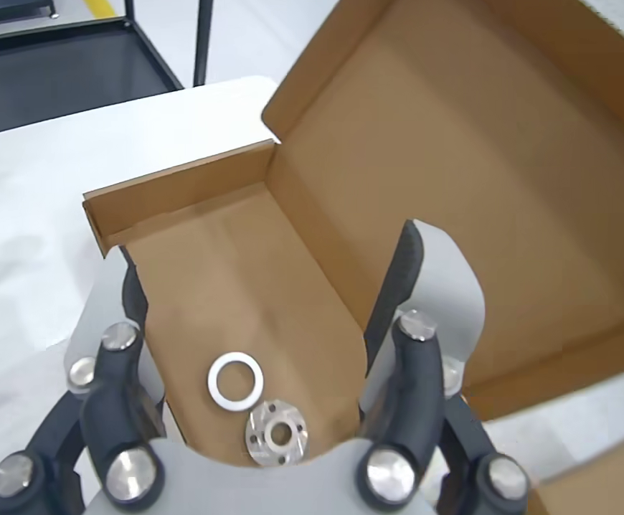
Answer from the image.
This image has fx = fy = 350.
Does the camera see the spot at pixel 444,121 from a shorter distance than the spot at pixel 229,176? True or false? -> True.
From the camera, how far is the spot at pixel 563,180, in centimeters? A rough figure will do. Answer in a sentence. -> The distance from the camera to the spot at pixel 563,180 is 24 cm.
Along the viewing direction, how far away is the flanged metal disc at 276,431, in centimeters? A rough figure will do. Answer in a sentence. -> The distance from the camera to the flanged metal disc at 276,431 is 31 cm.
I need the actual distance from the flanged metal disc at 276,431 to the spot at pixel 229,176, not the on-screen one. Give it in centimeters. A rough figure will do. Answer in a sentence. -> The distance of the flanged metal disc at 276,431 from the spot at pixel 229,176 is about 25 cm.
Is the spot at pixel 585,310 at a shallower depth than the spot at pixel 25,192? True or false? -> True.
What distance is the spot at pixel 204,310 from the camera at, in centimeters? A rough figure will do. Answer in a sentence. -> From where the picture was taken, the spot at pixel 204,310 is about 33 cm away.
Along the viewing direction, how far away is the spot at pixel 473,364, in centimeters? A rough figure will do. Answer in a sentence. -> The spot at pixel 473,364 is at a depth of 30 cm.
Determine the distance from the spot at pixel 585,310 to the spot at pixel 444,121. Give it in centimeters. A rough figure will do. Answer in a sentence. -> The 3D distance between the spot at pixel 585,310 and the spot at pixel 444,121 comes to 17 cm.
